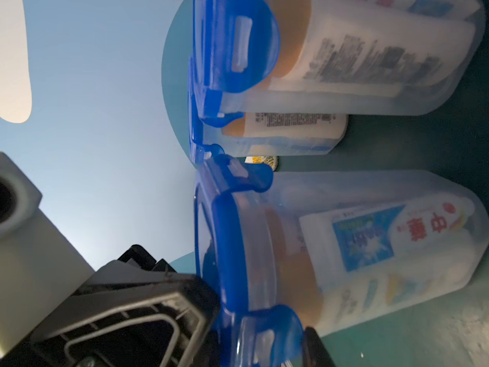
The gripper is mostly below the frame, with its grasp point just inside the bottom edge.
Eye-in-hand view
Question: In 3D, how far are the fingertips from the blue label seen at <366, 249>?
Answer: around 57 mm

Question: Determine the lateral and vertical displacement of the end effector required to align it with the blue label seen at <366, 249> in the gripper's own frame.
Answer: right: 46 mm, up: 22 mm

